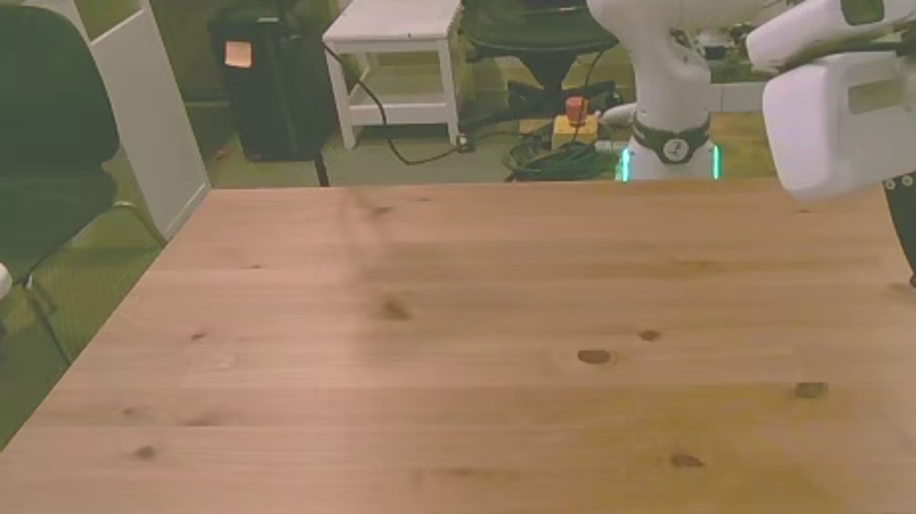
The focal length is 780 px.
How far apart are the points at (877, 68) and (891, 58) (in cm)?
1.5
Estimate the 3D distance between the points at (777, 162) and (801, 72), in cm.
5.0
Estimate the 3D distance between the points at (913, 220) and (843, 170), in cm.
8.1
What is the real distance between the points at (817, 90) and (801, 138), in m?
0.026
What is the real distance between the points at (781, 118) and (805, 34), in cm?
4.5
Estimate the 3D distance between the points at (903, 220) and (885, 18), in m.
0.121
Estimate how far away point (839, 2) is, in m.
0.407
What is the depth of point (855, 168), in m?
0.418
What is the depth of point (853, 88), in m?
0.429
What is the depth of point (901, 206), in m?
0.465
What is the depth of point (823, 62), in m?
0.407
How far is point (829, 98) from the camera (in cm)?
40.7
